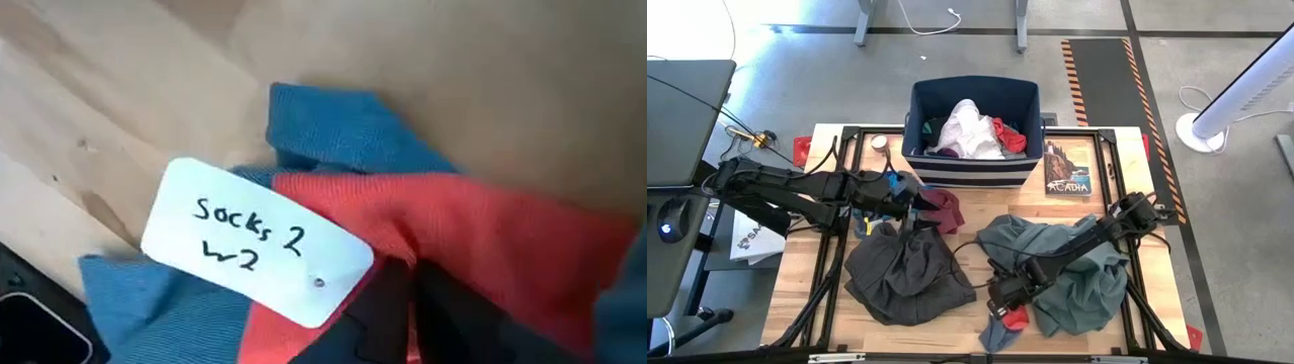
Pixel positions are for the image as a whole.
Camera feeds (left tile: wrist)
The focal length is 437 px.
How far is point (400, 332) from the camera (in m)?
0.07
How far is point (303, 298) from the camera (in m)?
0.11
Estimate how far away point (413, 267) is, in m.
0.10
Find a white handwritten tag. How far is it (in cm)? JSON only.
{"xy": [258, 259], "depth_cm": 10.9}
